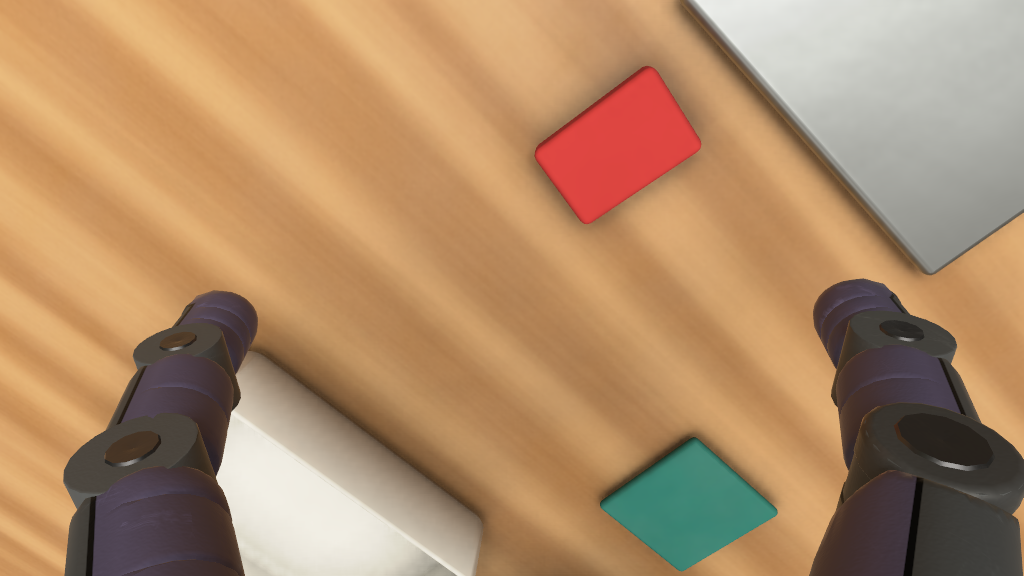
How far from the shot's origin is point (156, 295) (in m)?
0.256

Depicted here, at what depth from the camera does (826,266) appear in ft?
0.728

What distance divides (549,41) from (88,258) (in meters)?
0.220

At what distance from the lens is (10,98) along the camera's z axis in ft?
0.739

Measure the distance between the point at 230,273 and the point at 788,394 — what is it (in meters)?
0.249

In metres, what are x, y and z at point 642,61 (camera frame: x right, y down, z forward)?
(0.045, -0.079, 0.198)

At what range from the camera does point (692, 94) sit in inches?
7.91

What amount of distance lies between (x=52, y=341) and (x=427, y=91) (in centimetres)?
22.3

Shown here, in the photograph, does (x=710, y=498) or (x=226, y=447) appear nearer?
(x=710, y=498)

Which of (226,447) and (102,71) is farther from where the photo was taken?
(226,447)

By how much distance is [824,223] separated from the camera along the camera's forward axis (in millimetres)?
215

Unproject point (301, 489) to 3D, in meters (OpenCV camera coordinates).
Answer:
(-0.109, 0.104, 0.293)

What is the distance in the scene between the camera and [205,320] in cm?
12.3

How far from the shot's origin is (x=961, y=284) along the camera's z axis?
0.220 metres

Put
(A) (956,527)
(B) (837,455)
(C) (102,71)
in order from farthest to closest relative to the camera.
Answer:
1. (B) (837,455)
2. (C) (102,71)
3. (A) (956,527)

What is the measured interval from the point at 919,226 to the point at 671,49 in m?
0.109

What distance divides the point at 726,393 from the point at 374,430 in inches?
6.49

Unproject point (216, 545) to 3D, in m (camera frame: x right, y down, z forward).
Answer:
(-0.038, 0.033, 0.072)

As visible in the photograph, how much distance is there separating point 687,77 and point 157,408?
0.607 ft

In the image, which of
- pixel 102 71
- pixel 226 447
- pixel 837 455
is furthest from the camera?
pixel 226 447

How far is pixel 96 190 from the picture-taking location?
238mm

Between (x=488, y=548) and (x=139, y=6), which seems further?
(x=488, y=548)

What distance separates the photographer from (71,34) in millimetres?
213
